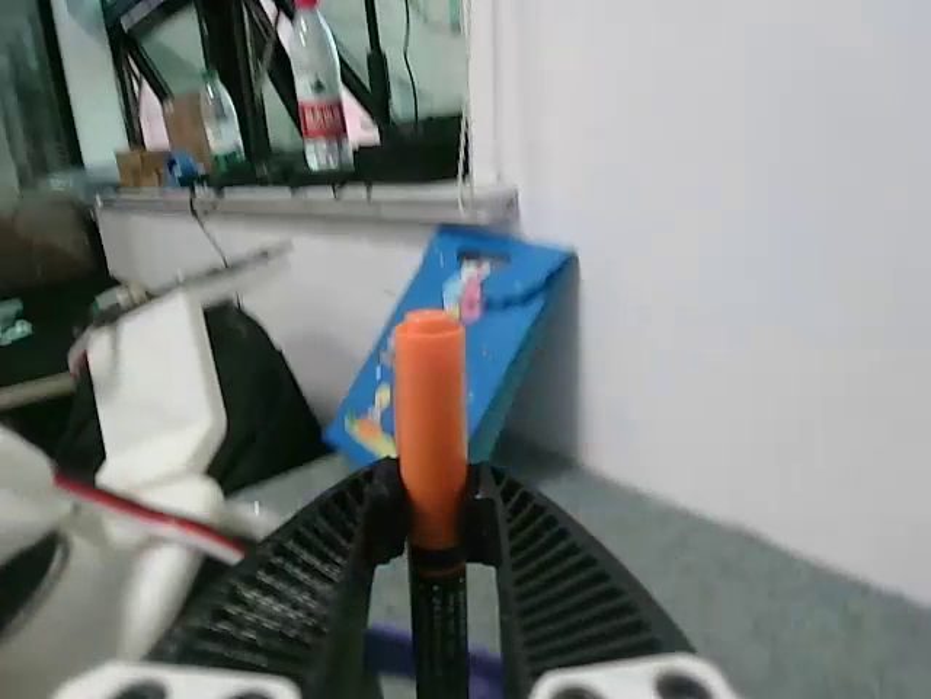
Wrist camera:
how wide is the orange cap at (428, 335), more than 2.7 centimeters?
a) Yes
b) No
b) No

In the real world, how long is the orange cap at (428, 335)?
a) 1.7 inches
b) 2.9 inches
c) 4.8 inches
a) 1.7 inches

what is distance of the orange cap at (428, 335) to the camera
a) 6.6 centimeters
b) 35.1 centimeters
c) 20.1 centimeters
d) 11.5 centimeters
d) 11.5 centimeters

